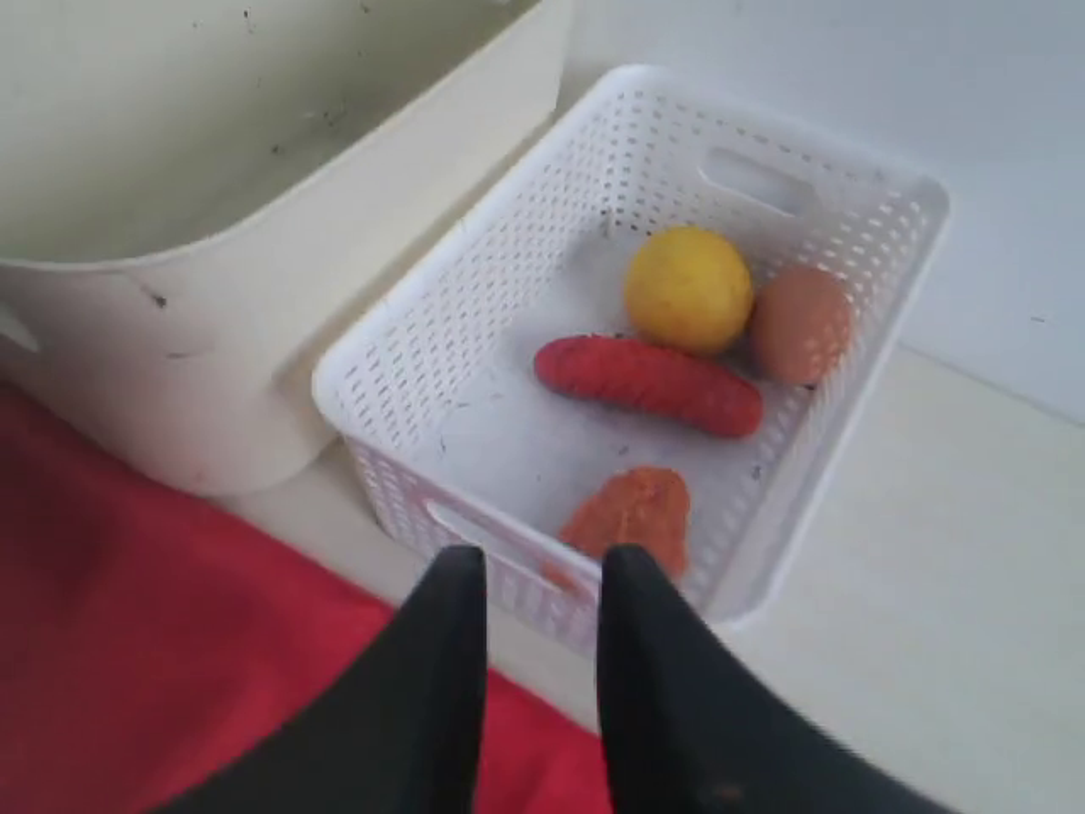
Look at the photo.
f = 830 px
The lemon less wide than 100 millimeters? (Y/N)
Y.
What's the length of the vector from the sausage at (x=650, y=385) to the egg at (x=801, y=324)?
67 millimeters.
